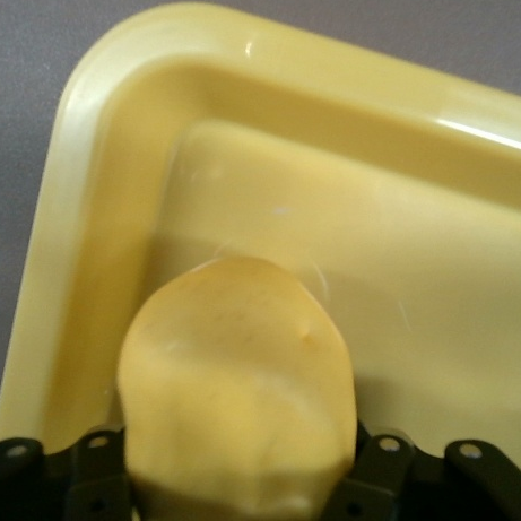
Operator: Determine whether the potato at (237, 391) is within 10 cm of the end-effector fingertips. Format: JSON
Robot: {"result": true}
